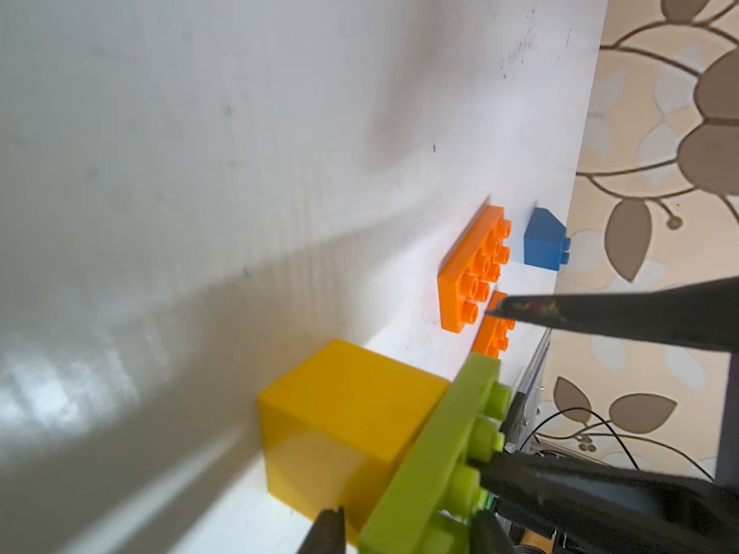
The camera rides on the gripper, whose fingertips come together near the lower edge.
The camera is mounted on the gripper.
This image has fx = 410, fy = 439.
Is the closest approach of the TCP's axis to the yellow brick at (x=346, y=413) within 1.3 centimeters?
no
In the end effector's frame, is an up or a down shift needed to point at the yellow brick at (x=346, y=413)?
up
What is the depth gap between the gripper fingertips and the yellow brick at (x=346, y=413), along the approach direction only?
around 0.5 inches
